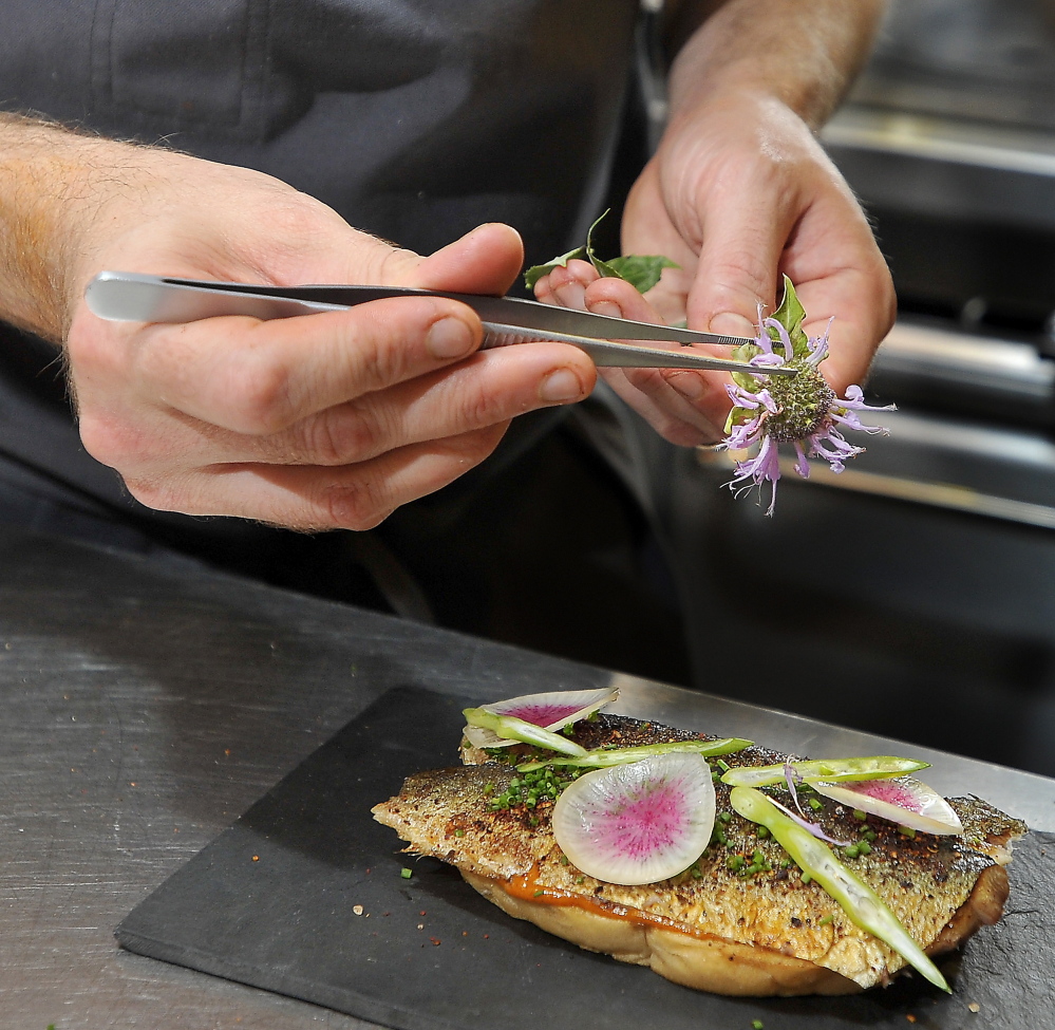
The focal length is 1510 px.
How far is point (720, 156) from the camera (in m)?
0.43
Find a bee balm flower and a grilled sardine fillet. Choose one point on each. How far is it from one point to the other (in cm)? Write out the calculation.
Bee balm flower: pixel (789, 403), depth ≈ 34.9 cm
Grilled sardine fillet: pixel (711, 896), depth ≈ 34.7 cm
Gap across the image ≈ 11.5 cm
Depth gap = 34.9 − 34.7 = 0.2 cm
Straight-line distance = √(gap across the image² + depth gap²) = √(11.5² + 0.2²) = 11.5 cm
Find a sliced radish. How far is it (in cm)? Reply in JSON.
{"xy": [638, 819], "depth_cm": 35.8}
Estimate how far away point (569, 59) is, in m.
0.49
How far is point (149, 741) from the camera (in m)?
0.41
